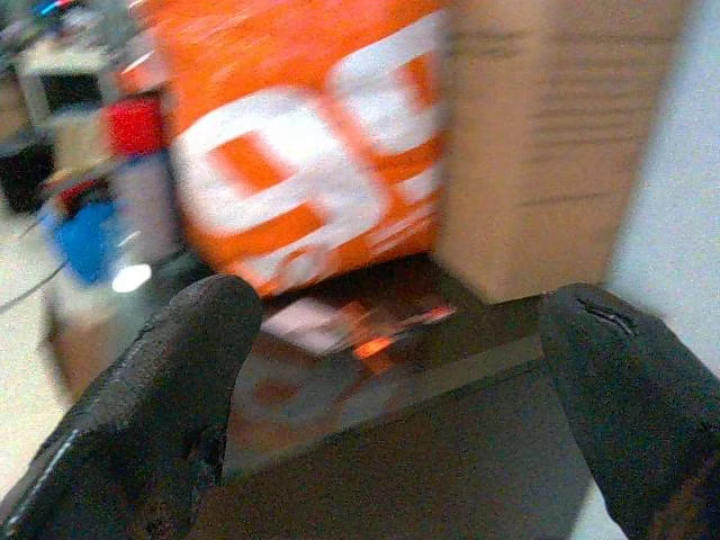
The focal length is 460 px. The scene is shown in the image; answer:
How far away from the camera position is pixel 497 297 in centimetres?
51.0

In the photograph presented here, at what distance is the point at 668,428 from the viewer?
6.3cm

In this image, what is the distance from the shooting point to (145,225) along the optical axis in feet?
1.820

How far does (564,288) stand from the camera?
0.095m

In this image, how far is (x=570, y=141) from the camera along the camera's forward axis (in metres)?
0.433

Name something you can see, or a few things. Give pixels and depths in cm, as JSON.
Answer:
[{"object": "keys", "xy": [377, 338], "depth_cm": 46.6}, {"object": "pale card", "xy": [309, 321], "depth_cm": 48.3}]

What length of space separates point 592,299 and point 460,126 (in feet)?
1.467

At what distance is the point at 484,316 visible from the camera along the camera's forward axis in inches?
19.53

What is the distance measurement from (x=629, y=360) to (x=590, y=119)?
1.391 ft

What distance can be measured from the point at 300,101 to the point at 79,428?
0.416 meters

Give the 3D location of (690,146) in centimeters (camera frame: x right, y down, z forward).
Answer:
(33.1, -12.6, 46.7)

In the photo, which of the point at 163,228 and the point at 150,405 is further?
the point at 163,228

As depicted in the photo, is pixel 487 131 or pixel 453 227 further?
pixel 453 227

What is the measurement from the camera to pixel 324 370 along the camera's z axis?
0.431 m

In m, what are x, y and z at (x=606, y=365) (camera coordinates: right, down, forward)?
(0.040, 0.016, 0.076)

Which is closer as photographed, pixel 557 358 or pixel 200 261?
pixel 557 358

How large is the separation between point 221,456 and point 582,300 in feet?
0.236

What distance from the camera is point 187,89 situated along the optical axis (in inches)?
16.62
